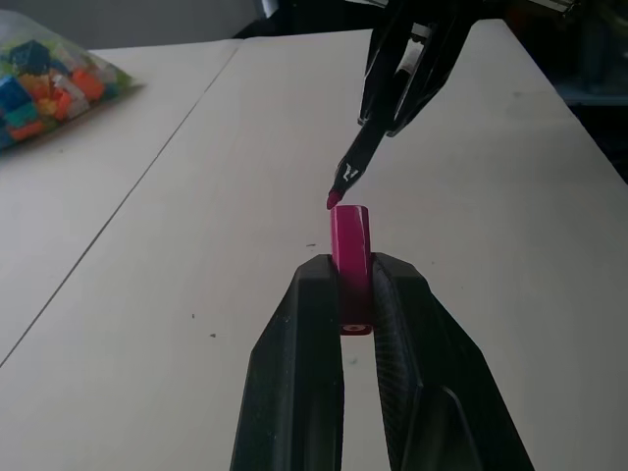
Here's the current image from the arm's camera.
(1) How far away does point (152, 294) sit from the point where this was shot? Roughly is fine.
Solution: 9 inches.
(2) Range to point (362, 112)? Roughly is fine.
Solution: 7 inches.
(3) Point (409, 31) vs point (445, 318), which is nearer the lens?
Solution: Point (445, 318).
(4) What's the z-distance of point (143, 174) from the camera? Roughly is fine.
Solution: 13 inches.
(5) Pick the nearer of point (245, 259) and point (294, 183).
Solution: Point (245, 259).
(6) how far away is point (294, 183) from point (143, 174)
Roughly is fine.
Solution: 6 inches.
